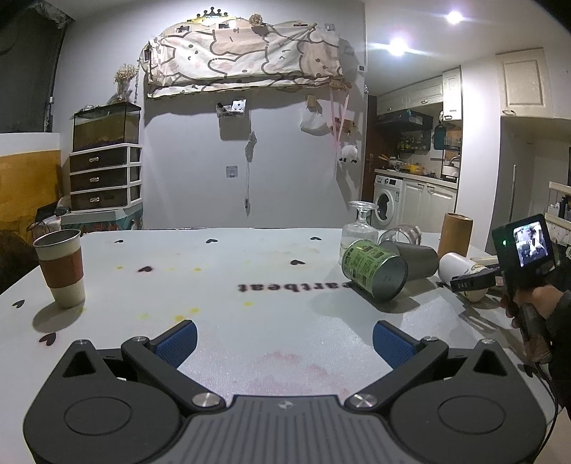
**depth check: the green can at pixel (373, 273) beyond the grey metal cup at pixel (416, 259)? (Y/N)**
N

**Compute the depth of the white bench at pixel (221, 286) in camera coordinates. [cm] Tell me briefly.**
Depth: 39.0 cm.

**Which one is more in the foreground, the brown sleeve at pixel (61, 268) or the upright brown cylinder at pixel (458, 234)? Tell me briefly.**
the brown sleeve

